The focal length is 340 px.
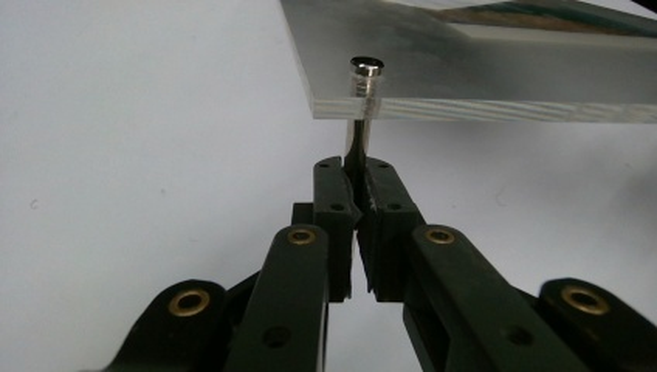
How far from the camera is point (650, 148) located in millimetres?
259

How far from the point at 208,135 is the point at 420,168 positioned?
134 mm

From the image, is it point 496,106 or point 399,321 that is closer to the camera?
point 496,106

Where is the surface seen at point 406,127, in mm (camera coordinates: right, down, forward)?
(54, -40, 232)

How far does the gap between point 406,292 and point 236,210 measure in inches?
4.76

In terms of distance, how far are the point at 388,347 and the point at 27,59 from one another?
0.283m

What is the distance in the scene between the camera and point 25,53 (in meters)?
0.223

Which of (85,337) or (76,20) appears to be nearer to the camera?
(85,337)

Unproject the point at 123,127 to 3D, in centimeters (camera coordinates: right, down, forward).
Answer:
(-12.3, -3.5, 20.0)

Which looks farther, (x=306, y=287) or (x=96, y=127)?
(x=96, y=127)

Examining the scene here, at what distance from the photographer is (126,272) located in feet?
0.510

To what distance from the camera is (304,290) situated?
6.0 cm

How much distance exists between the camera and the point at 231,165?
0.196 metres

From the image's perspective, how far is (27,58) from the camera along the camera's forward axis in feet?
0.725

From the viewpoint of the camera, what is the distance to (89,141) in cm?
19.2

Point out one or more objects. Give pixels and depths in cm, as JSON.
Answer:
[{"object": "corner post", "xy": [357, 143], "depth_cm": 10.0}]

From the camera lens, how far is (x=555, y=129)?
0.255 metres

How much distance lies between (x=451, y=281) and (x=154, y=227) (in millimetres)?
155
